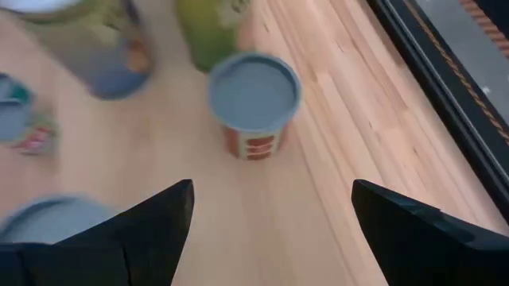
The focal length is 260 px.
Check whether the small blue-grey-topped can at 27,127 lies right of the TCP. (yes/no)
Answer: no
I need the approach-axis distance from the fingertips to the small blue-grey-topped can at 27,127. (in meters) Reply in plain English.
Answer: In the gripper's forward direction, the gap from the tips to the small blue-grey-topped can at 27,127 measures 0.225 meters.
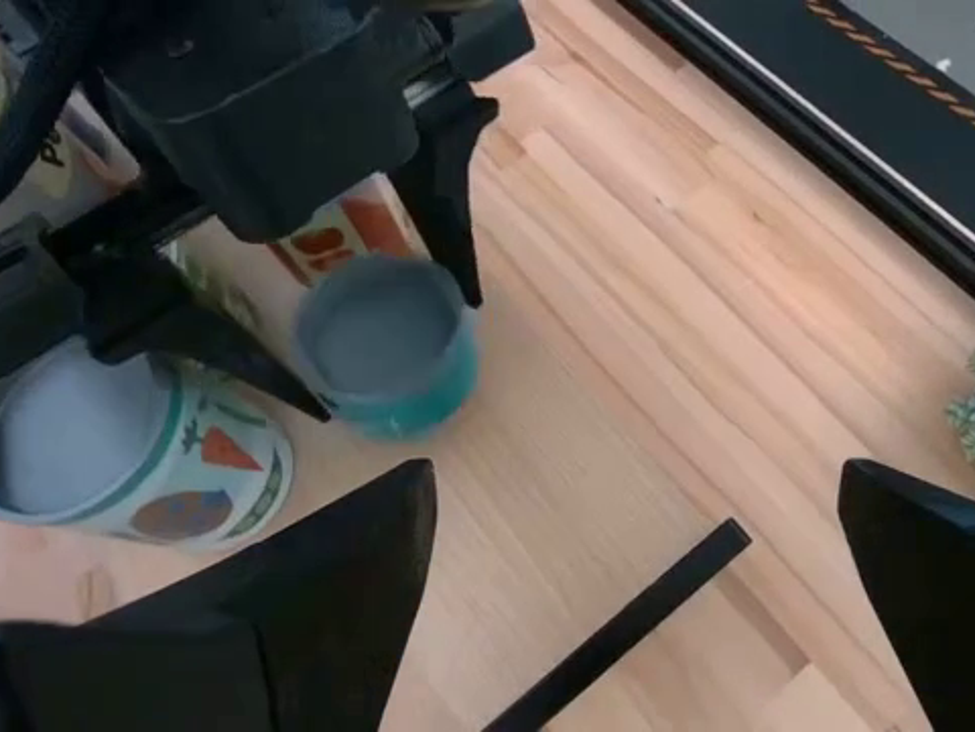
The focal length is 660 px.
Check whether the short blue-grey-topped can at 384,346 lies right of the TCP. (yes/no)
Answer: no
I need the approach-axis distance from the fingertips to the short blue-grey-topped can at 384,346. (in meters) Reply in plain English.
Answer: In the gripper's forward direction, the gap from the tips to the short blue-grey-topped can at 384,346 measures 0.148 meters.
